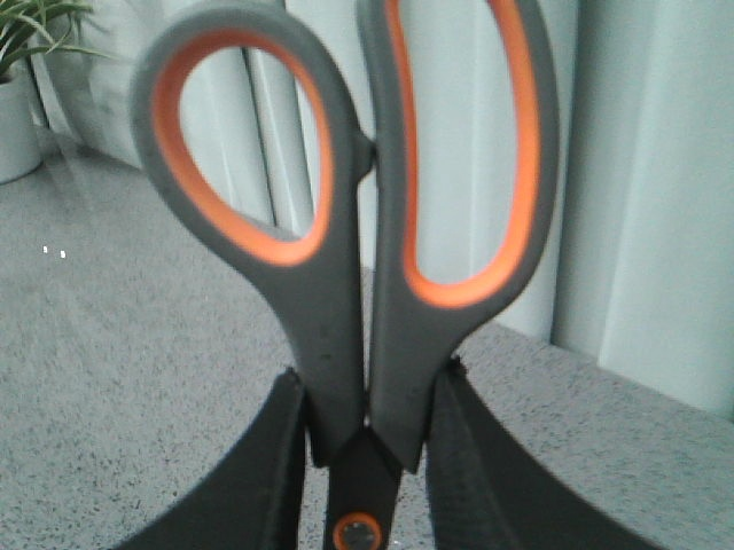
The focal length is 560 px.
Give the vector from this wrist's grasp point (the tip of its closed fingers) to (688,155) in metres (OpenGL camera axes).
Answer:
(0.184, 0.095, -0.213)

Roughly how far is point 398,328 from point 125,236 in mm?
612

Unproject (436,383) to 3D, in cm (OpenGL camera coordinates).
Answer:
(1.2, -2.2, -10.4)

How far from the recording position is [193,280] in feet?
1.83

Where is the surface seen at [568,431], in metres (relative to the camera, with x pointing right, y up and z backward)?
(0.132, -0.113, -0.380)

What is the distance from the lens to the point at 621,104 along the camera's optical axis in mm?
364

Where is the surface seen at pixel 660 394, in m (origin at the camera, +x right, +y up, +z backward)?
(0.206, -0.094, -0.403)

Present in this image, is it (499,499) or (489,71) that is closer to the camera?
(499,499)

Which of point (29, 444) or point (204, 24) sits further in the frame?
point (29, 444)

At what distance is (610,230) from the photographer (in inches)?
15.61

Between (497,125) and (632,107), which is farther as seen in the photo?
(497,125)

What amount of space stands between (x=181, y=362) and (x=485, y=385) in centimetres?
24.1

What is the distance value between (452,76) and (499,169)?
84mm

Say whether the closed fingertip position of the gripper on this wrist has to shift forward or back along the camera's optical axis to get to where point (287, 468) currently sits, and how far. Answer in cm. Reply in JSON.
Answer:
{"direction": "back", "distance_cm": 3.7}

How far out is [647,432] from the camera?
0.38 meters

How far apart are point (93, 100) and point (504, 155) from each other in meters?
0.65

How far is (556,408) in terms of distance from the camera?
1.304ft

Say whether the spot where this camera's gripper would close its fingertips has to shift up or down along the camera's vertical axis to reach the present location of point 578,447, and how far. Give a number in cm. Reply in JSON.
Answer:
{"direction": "down", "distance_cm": 8.8}

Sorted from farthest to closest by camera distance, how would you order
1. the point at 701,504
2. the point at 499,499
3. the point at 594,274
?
1. the point at 594,274
2. the point at 701,504
3. the point at 499,499

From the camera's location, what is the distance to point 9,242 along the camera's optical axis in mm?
642

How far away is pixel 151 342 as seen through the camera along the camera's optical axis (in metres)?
0.48

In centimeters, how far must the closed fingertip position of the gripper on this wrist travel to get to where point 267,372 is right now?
33.8

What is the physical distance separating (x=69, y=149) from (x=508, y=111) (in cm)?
77.2

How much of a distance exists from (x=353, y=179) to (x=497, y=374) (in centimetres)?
36.0

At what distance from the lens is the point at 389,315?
0.10 metres

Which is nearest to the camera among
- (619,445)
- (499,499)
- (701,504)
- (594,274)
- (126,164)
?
(499,499)

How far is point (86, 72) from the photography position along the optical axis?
30.57 inches
